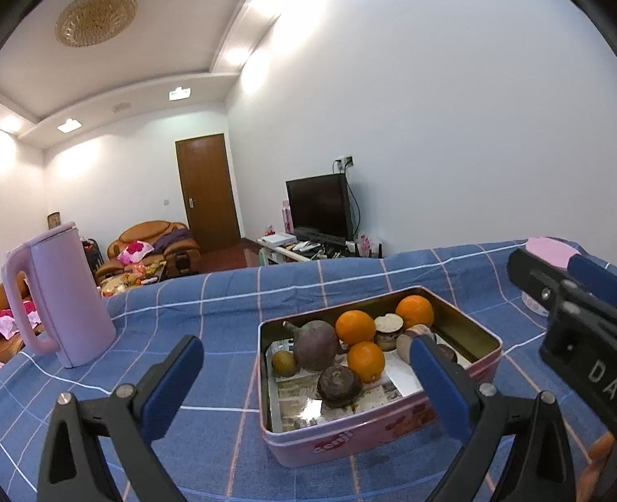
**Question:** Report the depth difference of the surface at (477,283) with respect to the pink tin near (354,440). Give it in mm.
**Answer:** I'd say 177 mm.

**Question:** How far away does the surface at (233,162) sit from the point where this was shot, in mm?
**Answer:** Its depth is about 4112 mm.

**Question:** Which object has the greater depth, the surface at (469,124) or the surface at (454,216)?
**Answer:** I think the surface at (454,216).

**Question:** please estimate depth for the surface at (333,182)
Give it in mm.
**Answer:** 1612 mm.

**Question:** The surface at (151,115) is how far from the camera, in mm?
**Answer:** Looks like 3293 mm.

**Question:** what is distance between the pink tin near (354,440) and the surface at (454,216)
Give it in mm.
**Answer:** 1203 mm

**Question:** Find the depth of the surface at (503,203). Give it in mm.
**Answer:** The camera is 819 mm from the surface at (503,203).

